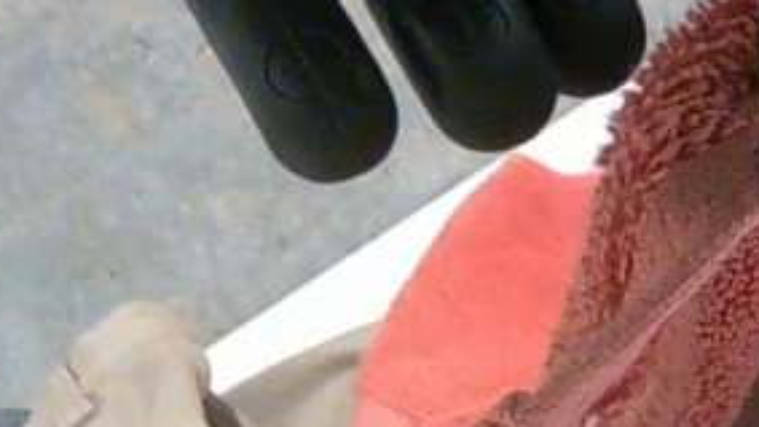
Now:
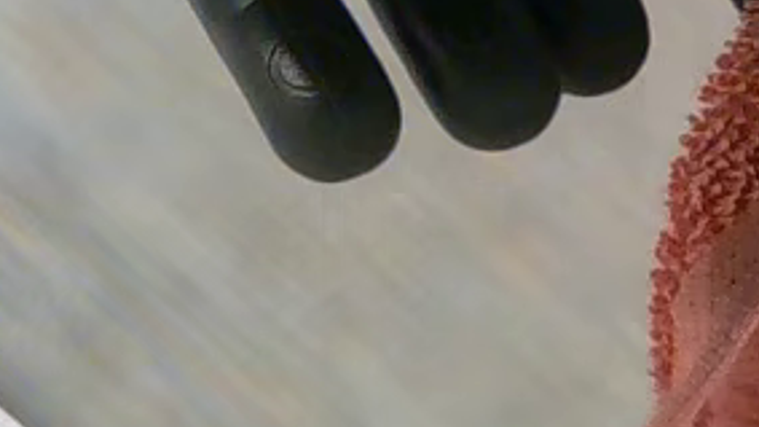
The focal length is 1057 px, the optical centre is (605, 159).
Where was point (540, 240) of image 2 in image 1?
[142, 94]
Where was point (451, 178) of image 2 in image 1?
[62, 6]
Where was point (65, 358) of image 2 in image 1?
out of view
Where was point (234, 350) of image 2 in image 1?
out of view
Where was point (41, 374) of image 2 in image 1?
out of view
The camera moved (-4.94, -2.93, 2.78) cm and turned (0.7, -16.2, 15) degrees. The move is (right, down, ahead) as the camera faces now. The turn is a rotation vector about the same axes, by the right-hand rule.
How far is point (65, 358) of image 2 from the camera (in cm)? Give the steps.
In image 1: out of view, so can't triangulate
Estimated depth ≈ 60.0 cm
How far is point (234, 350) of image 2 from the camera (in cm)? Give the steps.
In image 1: out of view, so can't triangulate
Estimated depth ≈ 60.8 cm
